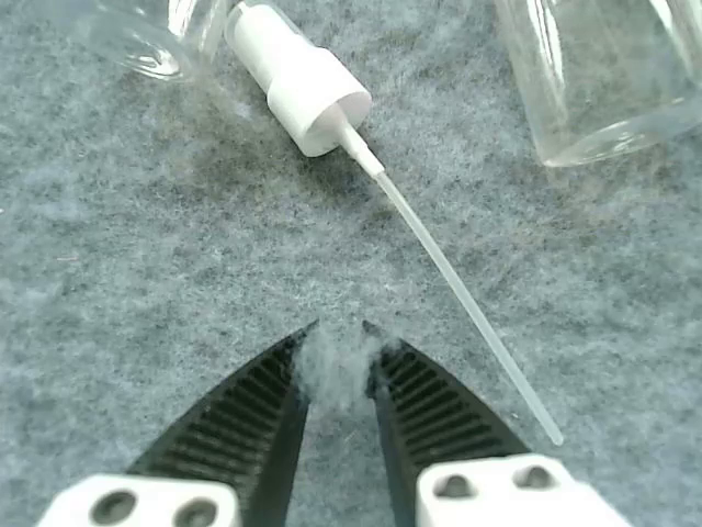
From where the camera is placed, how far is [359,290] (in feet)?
0.450

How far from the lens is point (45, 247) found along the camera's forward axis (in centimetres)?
14.4

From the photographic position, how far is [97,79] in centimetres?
14.8

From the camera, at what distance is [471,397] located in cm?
10.2

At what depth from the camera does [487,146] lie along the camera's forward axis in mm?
139

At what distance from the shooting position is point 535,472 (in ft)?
0.259

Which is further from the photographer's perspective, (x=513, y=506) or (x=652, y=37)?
(x=652, y=37)

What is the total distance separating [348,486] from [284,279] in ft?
0.190

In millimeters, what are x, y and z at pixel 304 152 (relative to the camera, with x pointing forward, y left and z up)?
(130, 12, 29)

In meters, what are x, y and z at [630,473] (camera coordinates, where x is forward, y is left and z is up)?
(0.129, -0.073, -0.055)

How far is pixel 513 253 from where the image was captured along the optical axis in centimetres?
13.6

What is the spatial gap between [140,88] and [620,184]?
5.49 inches

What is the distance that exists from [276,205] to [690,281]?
114mm

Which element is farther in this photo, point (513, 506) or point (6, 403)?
point (6, 403)

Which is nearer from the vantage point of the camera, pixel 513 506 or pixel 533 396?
pixel 513 506

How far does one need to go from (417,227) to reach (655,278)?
0.213ft

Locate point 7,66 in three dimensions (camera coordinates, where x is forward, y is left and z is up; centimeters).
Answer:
(15.0, 10.5, 6.0)

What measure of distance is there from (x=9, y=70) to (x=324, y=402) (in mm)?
137

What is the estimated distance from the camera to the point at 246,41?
0.438 ft

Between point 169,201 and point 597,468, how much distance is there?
5.40 inches

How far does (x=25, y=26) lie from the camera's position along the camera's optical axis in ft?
0.495
